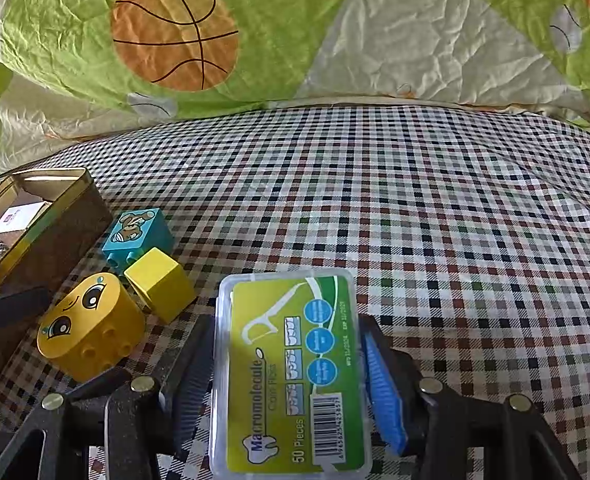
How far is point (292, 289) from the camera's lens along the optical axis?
11.6 centimetres

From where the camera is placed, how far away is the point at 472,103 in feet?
1.058

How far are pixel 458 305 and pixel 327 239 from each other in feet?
0.299

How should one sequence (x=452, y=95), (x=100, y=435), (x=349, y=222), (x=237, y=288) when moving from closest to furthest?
(x=100, y=435), (x=237, y=288), (x=349, y=222), (x=452, y=95)

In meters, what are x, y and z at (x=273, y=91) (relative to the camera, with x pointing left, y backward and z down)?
(0.024, -0.344, -0.174)

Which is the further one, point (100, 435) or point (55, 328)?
point (55, 328)

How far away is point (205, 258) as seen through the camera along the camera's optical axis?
8.05 inches

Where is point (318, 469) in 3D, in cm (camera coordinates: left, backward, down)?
(-0.8, -7.8, 6.9)

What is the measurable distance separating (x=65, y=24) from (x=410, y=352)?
1.616 feet

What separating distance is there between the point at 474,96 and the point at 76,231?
1.445ft

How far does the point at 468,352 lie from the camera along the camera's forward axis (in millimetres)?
134

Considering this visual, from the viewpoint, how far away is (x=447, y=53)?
286 mm

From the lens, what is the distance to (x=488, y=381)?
0.398 ft

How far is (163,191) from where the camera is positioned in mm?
273

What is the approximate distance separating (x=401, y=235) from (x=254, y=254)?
0.095 metres

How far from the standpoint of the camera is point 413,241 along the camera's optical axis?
19.3 cm

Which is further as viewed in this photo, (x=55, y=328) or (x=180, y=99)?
(x=180, y=99)
